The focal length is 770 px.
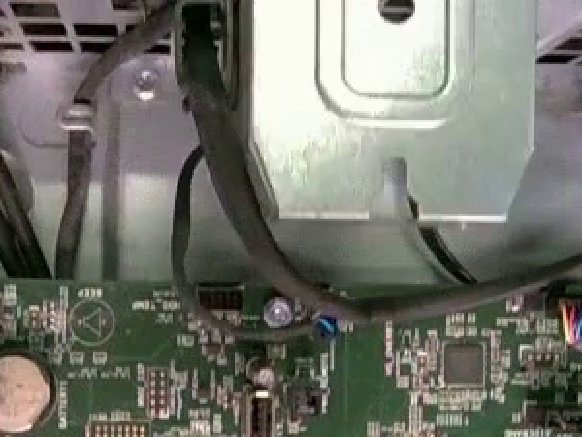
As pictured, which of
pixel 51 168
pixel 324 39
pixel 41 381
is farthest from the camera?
pixel 51 168

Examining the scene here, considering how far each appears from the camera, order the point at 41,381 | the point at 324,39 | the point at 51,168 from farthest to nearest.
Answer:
the point at 51,168, the point at 41,381, the point at 324,39

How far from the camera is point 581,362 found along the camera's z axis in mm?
221

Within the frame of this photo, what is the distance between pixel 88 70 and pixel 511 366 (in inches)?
5.76

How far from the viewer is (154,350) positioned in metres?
0.203

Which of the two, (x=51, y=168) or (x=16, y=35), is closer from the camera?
(x=16, y=35)

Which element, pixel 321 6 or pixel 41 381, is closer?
pixel 321 6

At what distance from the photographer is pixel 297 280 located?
15.7 centimetres

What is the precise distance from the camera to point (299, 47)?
0.432 feet

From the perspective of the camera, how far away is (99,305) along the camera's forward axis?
0.202 meters

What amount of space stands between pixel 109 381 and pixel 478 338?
10.2cm

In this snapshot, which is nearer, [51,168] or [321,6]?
[321,6]

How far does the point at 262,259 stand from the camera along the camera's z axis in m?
0.148

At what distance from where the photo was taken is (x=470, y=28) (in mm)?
137

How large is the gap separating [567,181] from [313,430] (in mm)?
106

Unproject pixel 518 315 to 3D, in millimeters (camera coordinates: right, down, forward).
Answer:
(63, 27, 220)

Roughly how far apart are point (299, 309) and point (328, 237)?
28mm

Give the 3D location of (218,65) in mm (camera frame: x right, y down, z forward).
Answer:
(-14, -28, 144)

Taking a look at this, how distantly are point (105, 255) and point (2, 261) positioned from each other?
0.029 meters

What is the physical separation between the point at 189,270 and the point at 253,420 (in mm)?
49

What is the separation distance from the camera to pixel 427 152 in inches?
5.26

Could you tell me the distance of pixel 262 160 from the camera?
12.9 centimetres

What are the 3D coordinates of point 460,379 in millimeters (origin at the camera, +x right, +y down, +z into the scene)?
(47, 45, 215)
